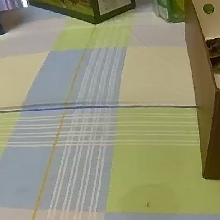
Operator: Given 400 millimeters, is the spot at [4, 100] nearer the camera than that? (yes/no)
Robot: no
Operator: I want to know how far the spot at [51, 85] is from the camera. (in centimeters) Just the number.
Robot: 50.4
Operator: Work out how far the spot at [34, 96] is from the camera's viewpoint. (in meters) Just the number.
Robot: 0.489
